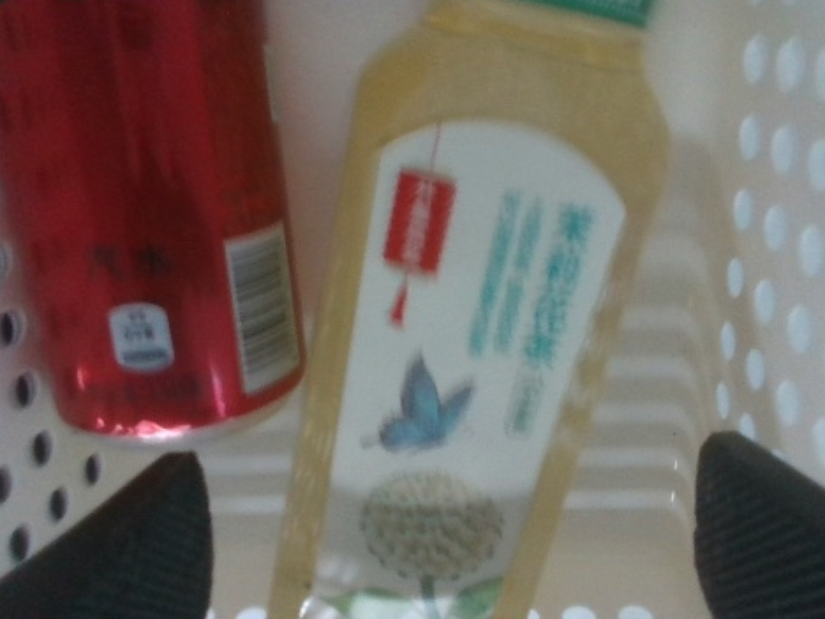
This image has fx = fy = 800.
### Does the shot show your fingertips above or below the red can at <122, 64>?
In the shot, the fingertips are below the red can at <122, 64>.

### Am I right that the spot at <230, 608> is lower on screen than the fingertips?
Yes.

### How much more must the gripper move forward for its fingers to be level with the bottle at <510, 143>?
Approximately 7.5 centimetres.

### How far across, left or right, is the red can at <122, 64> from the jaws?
For the red can at <122, 64>: 6.1 centimetres left.

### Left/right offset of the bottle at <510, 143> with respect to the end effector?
Approximately 1.3 centimetres right.

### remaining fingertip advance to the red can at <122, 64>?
Approx. 5.3 centimetres.

